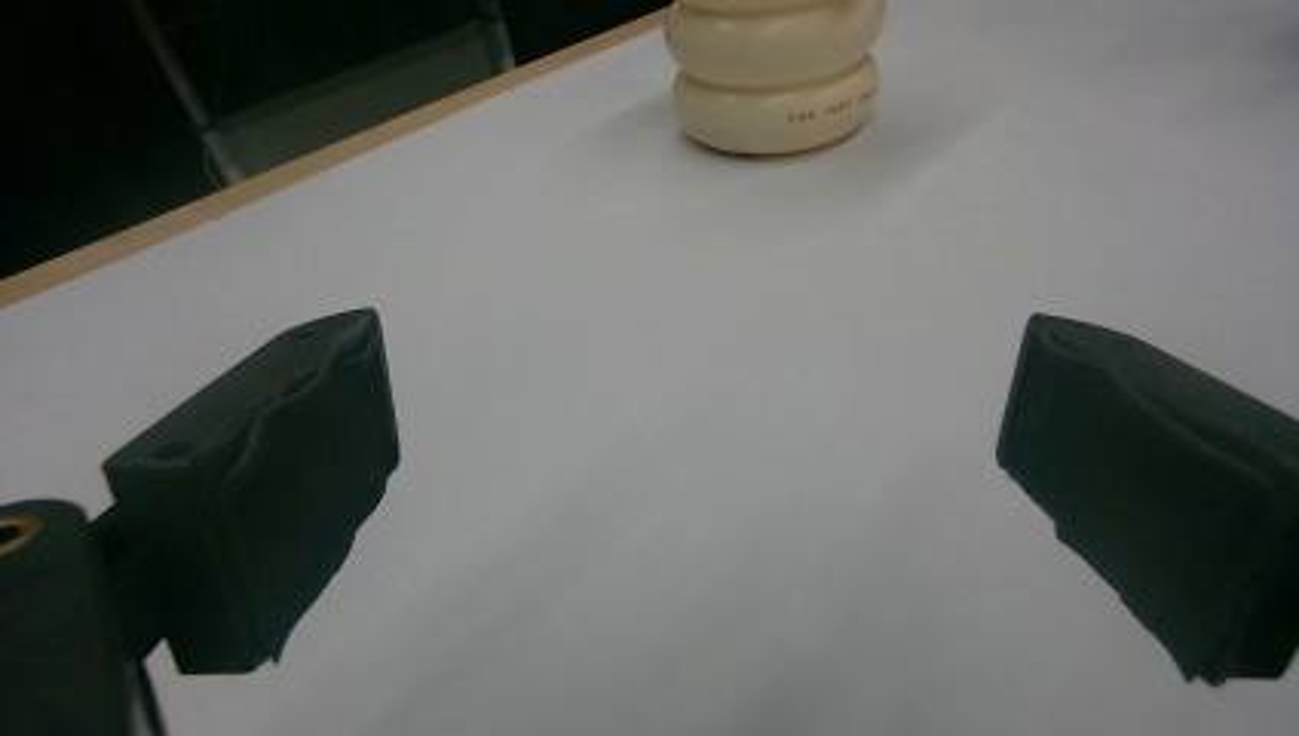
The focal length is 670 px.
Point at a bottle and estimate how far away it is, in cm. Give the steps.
Position in the image: (773, 90)
Edges: (678, 78), (874, 78)
Size in the image = 874 - 678 = 196 px
Actual size ≈ 9.2 cm
Distance = focal length · actual size / size in the image = 670 · 9.2 / 196 = 31.4 cm
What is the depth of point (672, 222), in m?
0.29
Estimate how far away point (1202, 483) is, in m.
0.06
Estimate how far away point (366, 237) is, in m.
0.31
